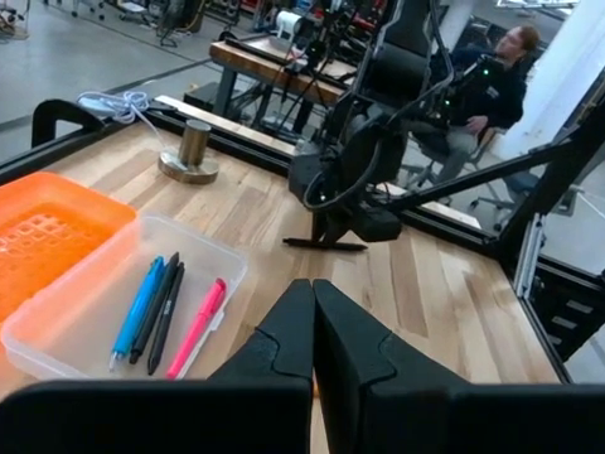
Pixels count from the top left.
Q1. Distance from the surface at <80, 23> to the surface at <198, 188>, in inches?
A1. 203.5in

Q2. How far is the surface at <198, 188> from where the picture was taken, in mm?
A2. 614mm

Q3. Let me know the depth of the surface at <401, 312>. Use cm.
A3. 53.3cm

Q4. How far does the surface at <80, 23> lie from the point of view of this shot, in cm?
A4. 456.1cm

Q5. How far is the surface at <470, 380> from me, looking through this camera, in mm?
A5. 471mm

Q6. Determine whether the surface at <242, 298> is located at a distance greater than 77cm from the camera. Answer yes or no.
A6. No

